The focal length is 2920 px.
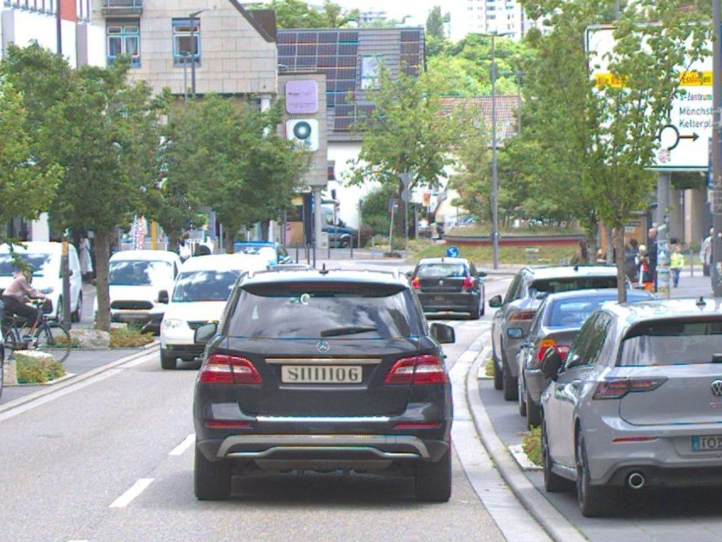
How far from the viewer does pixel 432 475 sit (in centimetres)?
2142

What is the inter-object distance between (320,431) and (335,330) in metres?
0.74

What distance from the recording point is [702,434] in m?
19.1

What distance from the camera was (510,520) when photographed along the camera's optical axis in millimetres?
19906

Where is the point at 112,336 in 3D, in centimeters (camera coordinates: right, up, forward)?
(-456, -118, 5365)

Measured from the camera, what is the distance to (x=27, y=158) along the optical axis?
4329 centimetres

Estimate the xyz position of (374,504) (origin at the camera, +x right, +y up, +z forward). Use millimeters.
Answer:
(98, -1704, 21477)

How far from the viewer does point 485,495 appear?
890 inches

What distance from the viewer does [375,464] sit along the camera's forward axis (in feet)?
68.4

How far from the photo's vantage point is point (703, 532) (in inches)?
734

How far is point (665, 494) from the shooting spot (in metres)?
19.6

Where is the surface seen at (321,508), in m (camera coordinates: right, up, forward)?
(-0.28, -1.71, 21.11)

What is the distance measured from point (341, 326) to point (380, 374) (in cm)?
45

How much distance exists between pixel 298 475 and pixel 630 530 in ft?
11.3

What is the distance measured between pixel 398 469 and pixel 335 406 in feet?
2.32

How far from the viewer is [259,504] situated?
21.4 meters

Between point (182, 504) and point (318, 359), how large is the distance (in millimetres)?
1686

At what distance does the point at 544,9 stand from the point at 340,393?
625 centimetres
